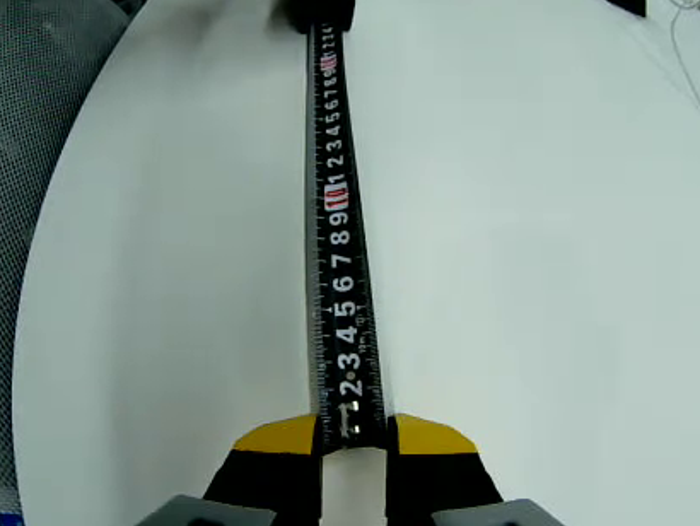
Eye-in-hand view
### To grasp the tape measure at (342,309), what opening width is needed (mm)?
24 millimetres

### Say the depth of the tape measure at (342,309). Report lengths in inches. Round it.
5 inches

